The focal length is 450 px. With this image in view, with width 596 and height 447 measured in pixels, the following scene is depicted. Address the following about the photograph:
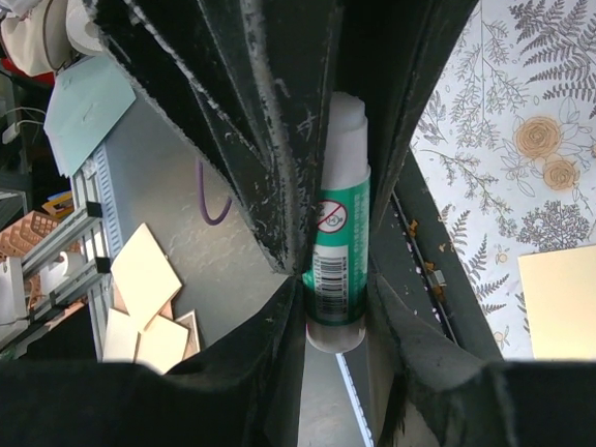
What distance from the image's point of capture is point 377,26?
0.325ft

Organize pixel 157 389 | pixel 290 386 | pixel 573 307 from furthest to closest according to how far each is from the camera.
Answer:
1. pixel 573 307
2. pixel 290 386
3. pixel 157 389

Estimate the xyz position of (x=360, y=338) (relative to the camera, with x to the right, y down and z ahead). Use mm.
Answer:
(20, 37, 141)

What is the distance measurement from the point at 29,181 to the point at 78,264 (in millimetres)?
1824

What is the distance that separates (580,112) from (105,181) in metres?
0.748

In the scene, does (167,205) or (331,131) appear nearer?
(331,131)

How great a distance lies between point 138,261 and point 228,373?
70.2 cm

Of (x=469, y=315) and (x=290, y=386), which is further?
(x=469, y=315)

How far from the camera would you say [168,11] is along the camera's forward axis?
0.093m

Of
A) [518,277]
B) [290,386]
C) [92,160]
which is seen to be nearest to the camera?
[290,386]

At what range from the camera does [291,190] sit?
9.9cm

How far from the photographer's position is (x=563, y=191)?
37.9 cm

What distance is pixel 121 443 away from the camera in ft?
0.113

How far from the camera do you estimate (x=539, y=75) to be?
1.318ft

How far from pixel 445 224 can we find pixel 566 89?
0.166 metres

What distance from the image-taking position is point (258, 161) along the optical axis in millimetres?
105

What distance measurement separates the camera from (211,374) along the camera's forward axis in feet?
0.225

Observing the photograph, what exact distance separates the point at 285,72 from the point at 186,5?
33 mm

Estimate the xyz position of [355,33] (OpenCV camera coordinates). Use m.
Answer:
(0.014, -0.045, 0.105)

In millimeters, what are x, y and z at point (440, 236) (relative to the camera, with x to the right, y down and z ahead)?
(149, 14, 457)

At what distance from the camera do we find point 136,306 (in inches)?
28.15

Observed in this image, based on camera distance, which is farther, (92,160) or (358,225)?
(92,160)
